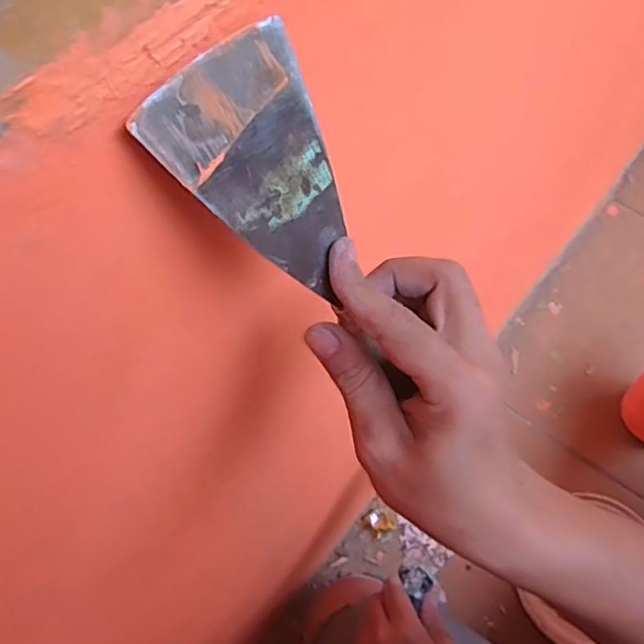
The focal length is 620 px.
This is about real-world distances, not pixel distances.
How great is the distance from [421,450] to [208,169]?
5.40 inches

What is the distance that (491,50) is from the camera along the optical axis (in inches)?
40.16

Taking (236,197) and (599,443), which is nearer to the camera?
(236,197)

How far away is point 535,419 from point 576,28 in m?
0.67

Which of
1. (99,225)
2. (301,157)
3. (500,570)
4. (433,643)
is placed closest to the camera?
(99,225)

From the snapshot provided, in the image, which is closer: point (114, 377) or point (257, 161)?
point (257, 161)

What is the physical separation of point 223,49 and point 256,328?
0.16 metres

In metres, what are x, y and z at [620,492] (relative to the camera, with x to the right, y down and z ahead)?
(0.373, 0.211, 0.763)

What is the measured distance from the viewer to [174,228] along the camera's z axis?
24.6cm

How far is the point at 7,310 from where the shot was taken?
22.3 centimetres

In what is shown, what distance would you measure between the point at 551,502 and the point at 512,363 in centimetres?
59.5

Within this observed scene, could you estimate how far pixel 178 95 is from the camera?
0.21 m

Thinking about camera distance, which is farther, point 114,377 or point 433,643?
point 433,643

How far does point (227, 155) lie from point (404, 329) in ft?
0.32

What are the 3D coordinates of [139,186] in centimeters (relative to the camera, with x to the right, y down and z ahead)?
(-6.5, -4.9, 22.3)

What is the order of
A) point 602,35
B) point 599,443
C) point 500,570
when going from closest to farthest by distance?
point 500,570 < point 599,443 < point 602,35

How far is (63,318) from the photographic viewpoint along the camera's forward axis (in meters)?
0.24

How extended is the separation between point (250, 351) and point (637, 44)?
3.347 ft

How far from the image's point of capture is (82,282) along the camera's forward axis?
23.1cm

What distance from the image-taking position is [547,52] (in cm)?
101.6

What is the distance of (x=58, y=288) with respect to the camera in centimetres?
22.8

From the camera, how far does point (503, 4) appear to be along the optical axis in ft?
3.26

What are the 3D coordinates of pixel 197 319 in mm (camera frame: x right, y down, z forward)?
(-58, -2, 292)
